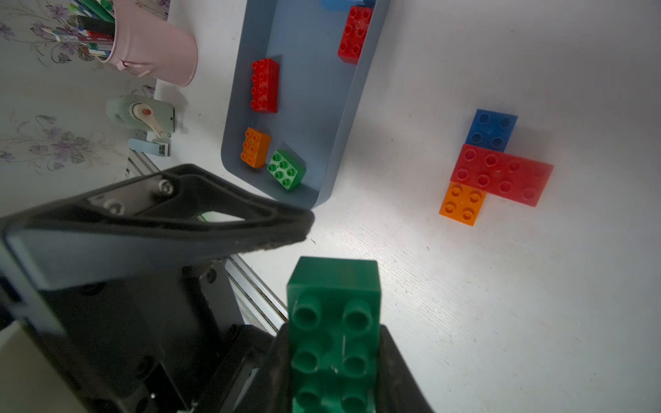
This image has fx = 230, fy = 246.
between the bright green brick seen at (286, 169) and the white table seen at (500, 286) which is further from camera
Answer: the bright green brick
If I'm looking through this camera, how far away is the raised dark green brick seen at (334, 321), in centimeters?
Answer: 7.7 cm
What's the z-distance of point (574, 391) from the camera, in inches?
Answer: 8.1 in
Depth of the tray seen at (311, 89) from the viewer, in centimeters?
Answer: 30.9 cm
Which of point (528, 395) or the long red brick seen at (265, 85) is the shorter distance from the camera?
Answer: point (528, 395)
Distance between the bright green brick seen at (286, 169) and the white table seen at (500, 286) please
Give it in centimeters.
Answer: 27.0 cm
